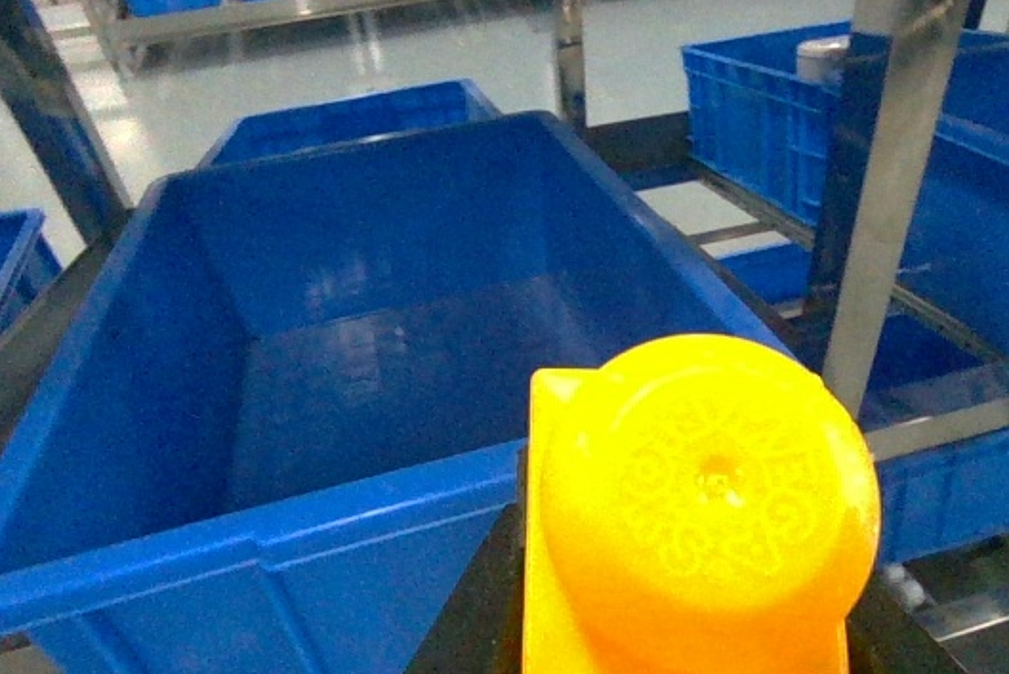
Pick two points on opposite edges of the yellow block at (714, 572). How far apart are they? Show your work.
Real size ~ 3.0 cm
Edge pixels: (526, 565), (869, 578)
Size in pixels = sqrt((869 - 526)**2 + (578 - 565)**2) = 343 px
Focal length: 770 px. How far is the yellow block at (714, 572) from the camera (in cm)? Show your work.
Distance from the camera = focal length * real size / size in pixels = 770 * 3.0 / 343 = 6.7 cm
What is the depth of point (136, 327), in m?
0.51
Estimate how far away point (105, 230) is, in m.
1.04
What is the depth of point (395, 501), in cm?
29.5
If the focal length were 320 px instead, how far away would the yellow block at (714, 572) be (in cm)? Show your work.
Distance from the camera = focal length * real size / size in pixels = 320 * 3.0 / 343 = 2.8 cm
